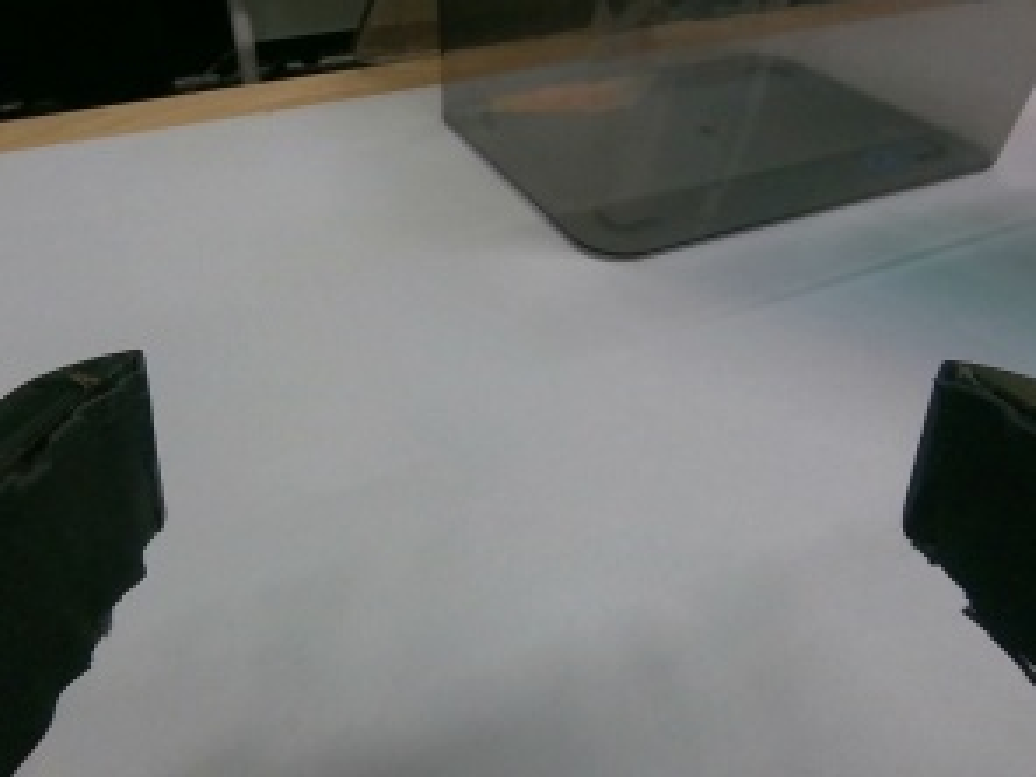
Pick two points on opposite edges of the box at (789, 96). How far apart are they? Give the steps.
Real size ~ 25.4 cm
Edges: (446, 96), (1027, 96)
Apparent size = 1027 - 446 = 581 px
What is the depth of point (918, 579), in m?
0.183
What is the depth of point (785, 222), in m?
0.312
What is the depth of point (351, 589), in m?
0.182
